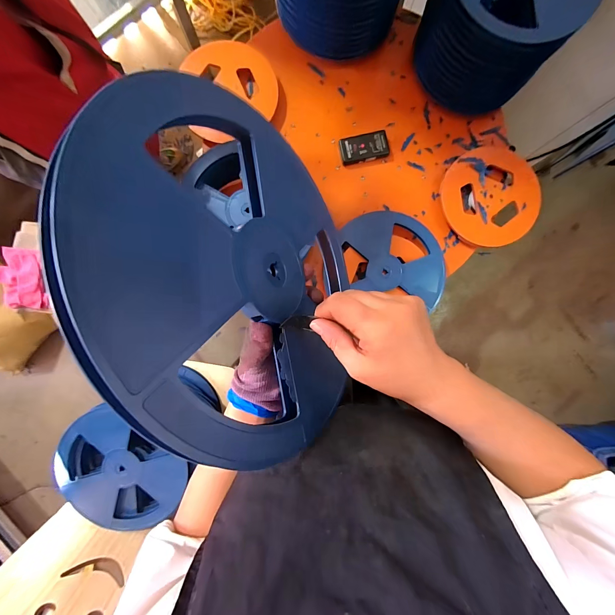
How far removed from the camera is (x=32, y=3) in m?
0.465

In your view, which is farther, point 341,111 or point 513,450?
point 341,111

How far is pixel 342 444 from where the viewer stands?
0.885 ft

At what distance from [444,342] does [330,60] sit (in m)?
1.111

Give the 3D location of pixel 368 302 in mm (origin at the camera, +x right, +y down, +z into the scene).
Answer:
(48, -4, 232)

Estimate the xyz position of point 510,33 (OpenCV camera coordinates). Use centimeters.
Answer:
(42.3, -57.1, 61.1)

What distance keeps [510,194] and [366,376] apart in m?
0.821

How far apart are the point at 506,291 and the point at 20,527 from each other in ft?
7.533

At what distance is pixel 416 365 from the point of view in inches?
9.08

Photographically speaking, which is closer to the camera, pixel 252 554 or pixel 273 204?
pixel 252 554

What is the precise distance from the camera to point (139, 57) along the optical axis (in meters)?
1.252

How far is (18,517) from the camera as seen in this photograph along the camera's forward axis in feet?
4.076

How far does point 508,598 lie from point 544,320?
4.750ft

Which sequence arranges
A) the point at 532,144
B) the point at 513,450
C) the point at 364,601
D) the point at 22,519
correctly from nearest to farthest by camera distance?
the point at 364,601 → the point at 513,450 → the point at 532,144 → the point at 22,519

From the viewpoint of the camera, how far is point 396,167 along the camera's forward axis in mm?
827

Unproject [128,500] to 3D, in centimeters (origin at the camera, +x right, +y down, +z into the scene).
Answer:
(-46.2, 49.7, 75.5)

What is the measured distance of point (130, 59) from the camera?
1236 mm

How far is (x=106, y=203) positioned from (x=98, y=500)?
88.7cm

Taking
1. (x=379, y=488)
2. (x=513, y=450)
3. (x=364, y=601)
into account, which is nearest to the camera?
(x=364, y=601)

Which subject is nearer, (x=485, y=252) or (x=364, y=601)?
(x=364, y=601)

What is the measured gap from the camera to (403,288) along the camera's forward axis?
773 mm

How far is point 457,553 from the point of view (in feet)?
0.598

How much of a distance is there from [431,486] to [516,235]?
0.806m
